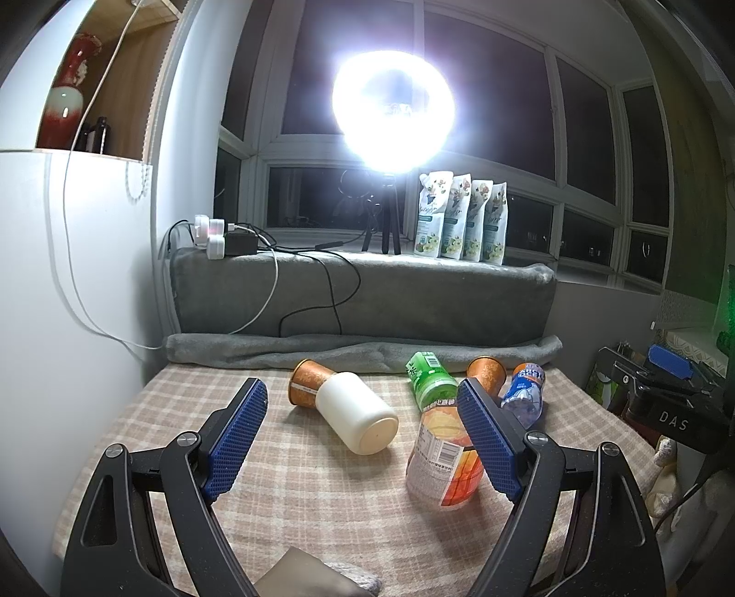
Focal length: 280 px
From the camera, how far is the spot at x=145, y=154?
0.363m
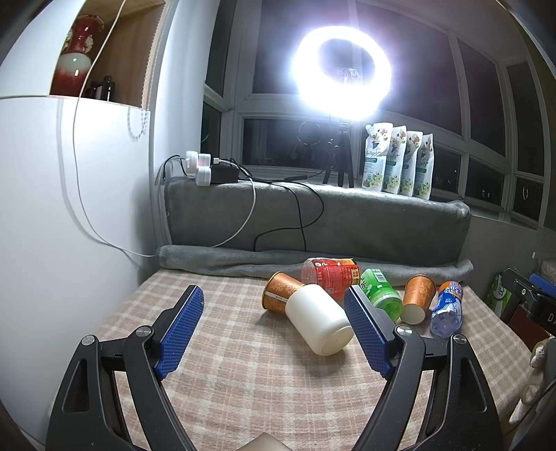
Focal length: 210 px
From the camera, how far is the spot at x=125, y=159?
0.361m
